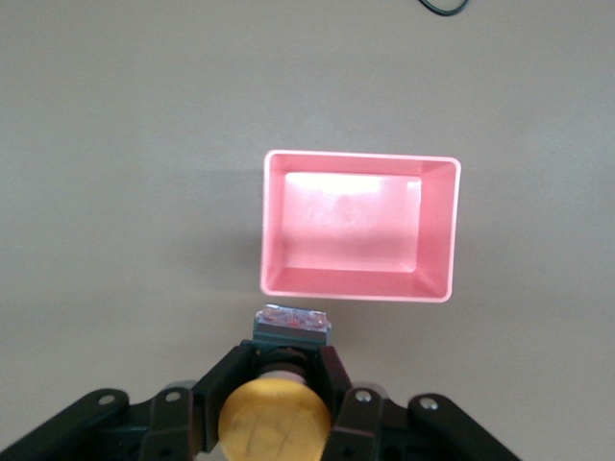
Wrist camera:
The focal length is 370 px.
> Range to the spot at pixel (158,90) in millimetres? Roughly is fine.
about 338 millimetres
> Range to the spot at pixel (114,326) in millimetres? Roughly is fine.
about 356 millimetres
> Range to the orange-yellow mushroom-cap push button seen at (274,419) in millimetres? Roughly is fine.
about 120 millimetres
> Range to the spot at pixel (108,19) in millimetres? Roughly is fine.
about 333 millimetres
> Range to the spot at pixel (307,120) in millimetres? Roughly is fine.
about 340 millimetres
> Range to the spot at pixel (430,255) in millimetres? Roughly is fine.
about 319 millimetres
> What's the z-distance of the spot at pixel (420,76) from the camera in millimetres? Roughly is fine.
about 336 millimetres
